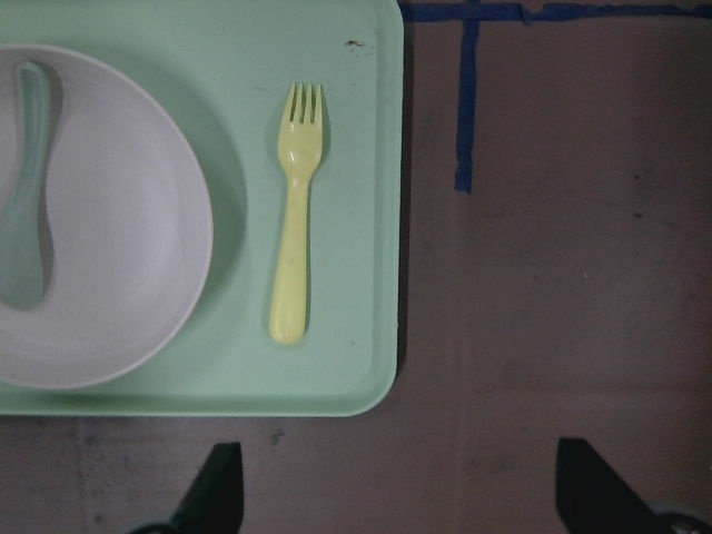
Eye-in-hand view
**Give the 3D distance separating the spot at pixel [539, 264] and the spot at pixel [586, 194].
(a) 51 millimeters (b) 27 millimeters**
a

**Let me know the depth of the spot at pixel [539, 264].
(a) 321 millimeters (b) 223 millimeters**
a

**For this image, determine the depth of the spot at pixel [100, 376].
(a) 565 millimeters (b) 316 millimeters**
b

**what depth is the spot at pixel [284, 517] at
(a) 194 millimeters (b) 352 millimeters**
b

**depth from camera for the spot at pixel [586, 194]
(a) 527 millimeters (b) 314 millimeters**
b

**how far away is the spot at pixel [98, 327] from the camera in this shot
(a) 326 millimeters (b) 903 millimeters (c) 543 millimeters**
a

